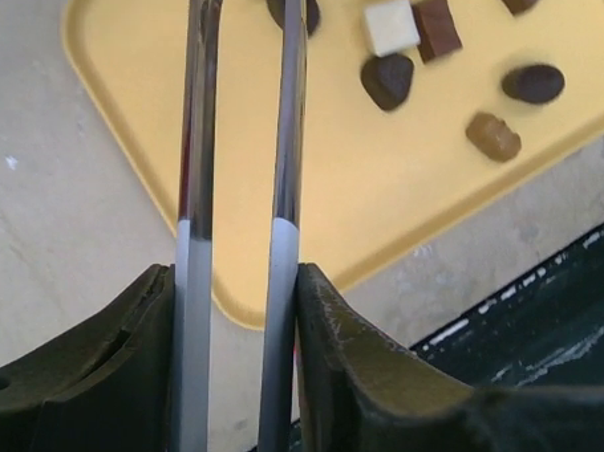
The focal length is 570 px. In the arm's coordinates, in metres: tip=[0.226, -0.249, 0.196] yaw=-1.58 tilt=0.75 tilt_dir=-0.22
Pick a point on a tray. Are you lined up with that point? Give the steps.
Tray: pixel (397, 179)
Where the gripper would land if lowered vertically: (192, 191)
Error right in the image ≈ 0.123 m
Error up in the image ≈ 0.004 m
Image right, in the arm's axes = (cos(yaw), sin(yaw)) = (cos(-1.58), sin(-1.58)) = (-0.009, -1.000)
Image up, in the arm's axes = (-sin(yaw), cos(yaw)) = (1.000, -0.009)
Move = error right · image right + error up · image up = 0.123 · (-0.009, -1.000) + 0.004 · (1.000, -0.009) = (0.003, -0.123) m
New position = tip + move = (0.226, -0.249) + (0.003, -0.123) = (0.229, -0.372) m
Length of the move = √(0.003² + (-0.123)²) = 0.123 m
Lined up (within 0.02 m)? 0.123 ≥ 0.02, so no
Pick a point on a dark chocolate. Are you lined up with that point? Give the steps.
Dark chocolate: pixel (389, 70)
Where the gripper would land if lowered vertically: (192, 191)
Error right in the image ≈ 0.107 m
Error up in the image ≈ 0.067 m
Image right, in the arm's axes = (cos(yaw), sin(yaw)) = (cos(-1.58), sin(-1.58)) = (-0.009, -1.000)
Image up, in the arm's axes = (-sin(yaw), cos(yaw)) = (1.000, -0.009)
Move = error right · image right + error up · image up = 0.107 · (-0.009, -1.000) + 0.067 · (1.000, -0.009) = (0.066, -0.108) m
New position = tip + move = (0.226, -0.249) + (0.066, -0.108) = (0.292, -0.357) m
Length of the move = √(0.066² + (-0.108)²) = 0.127 m
Lined up (within 0.02 m)? 0.127 ≥ 0.02, so no
